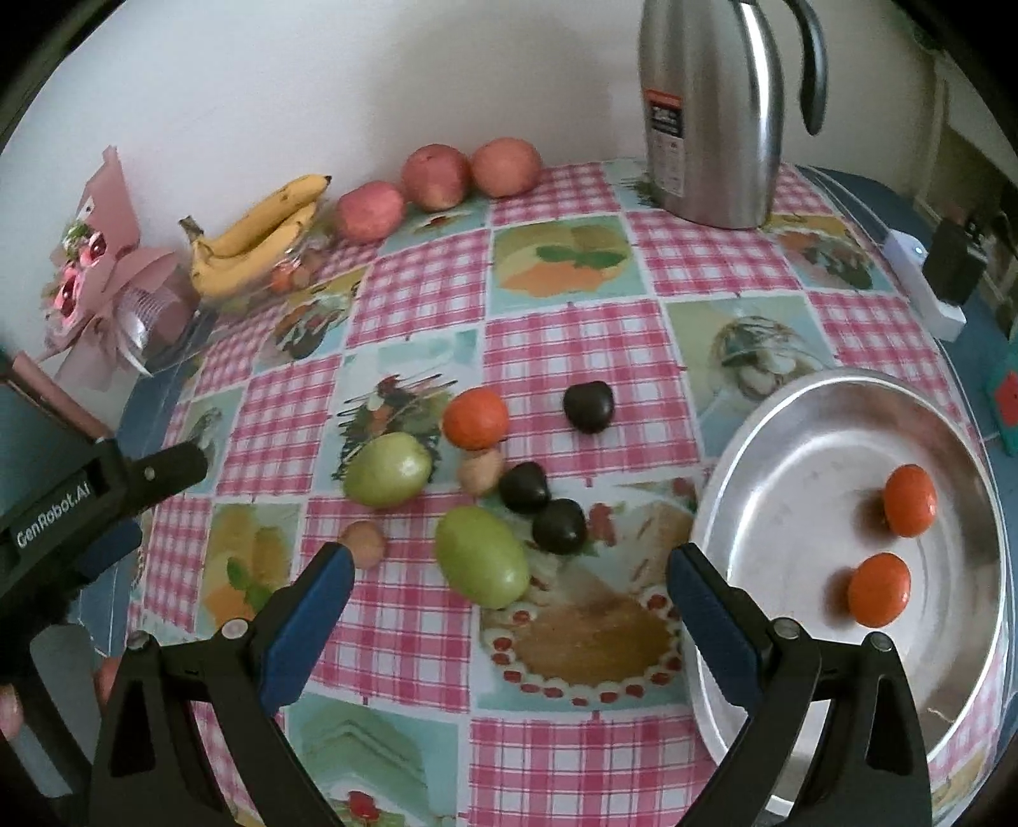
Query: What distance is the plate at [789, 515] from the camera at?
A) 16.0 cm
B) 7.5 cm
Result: A
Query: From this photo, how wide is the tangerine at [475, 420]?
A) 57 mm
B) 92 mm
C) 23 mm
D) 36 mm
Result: D
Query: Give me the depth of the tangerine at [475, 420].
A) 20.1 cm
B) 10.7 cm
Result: A
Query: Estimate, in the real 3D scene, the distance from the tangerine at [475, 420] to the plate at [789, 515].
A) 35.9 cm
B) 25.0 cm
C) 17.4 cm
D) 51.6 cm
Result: C
